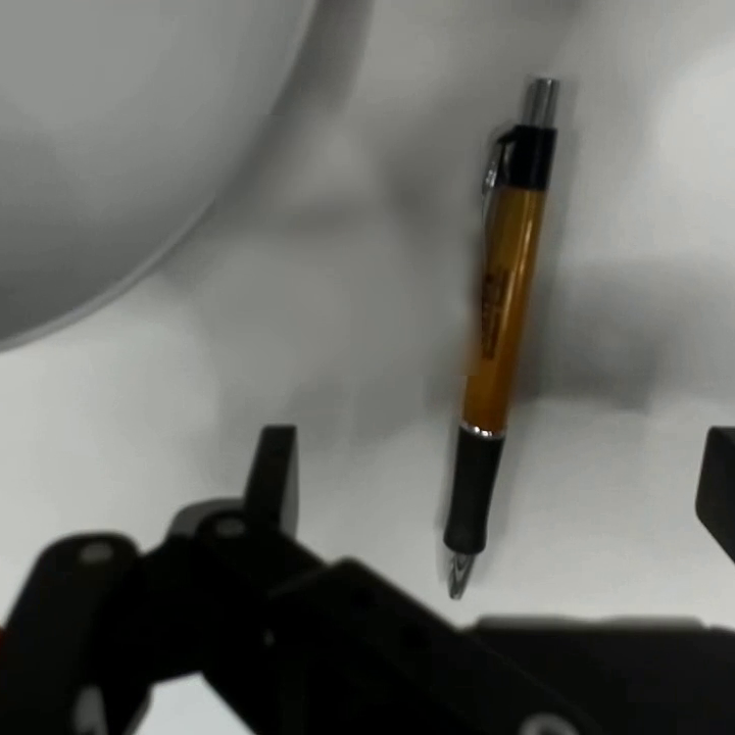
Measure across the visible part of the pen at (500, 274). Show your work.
Real size: about 14.0 cm
Endpoints: (448, 583), (534, 80)
Size in the image = sqrt((534 - 448)^2 + (583 - 80)^2) = 510 px
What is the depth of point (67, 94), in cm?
17.1
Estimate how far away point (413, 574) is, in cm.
22.5
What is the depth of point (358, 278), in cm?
19.5
